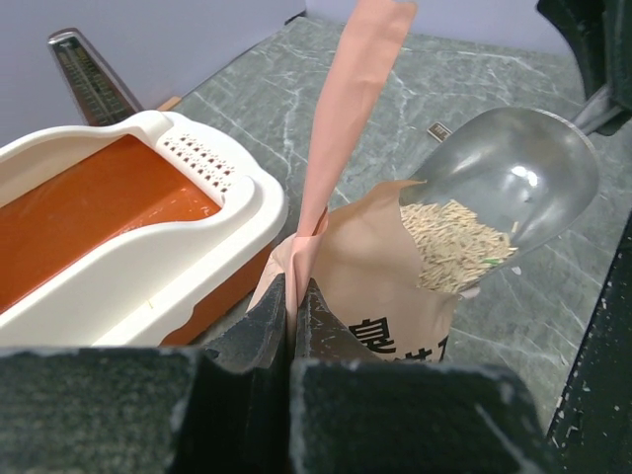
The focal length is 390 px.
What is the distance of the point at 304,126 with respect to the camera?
0.608m

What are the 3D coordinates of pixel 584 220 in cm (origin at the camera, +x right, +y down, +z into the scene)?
(29.4, -2.1, 41.7)

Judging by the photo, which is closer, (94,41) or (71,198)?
(71,198)

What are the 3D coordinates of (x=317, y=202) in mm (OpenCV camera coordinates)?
(1, -11, 112)

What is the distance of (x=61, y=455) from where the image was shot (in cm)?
2.9

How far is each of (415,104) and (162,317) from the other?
0.485m

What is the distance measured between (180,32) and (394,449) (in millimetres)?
823

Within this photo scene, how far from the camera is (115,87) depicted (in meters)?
0.515

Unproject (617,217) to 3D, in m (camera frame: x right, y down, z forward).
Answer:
(0.327, -0.024, 0.412)

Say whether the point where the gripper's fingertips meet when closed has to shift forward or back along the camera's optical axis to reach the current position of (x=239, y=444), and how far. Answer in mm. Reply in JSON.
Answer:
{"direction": "back", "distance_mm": 93}

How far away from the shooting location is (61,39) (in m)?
0.468

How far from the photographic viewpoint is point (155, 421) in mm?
31

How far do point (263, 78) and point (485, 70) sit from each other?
0.389 metres

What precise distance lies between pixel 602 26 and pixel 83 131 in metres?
0.478

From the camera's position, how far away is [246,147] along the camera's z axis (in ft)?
1.971

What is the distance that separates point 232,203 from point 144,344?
0.443 ft

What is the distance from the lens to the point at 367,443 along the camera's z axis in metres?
0.030

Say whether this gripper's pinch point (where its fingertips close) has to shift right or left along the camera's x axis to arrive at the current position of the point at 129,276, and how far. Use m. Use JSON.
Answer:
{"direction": "left", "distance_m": 0.135}

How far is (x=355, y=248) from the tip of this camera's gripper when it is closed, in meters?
0.034

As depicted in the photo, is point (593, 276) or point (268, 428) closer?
point (268, 428)

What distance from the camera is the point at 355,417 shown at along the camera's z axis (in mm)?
31

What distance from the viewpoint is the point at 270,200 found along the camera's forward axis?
0.356m

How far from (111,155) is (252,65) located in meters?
0.400

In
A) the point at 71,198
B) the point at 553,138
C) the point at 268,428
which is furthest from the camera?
the point at 71,198

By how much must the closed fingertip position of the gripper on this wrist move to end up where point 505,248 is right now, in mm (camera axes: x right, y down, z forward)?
(111, -13, 62)

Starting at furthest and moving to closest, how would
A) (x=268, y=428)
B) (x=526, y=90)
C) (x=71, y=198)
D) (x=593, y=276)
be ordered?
(x=526, y=90) → (x=71, y=198) → (x=593, y=276) → (x=268, y=428)

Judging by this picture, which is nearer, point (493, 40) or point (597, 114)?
point (597, 114)
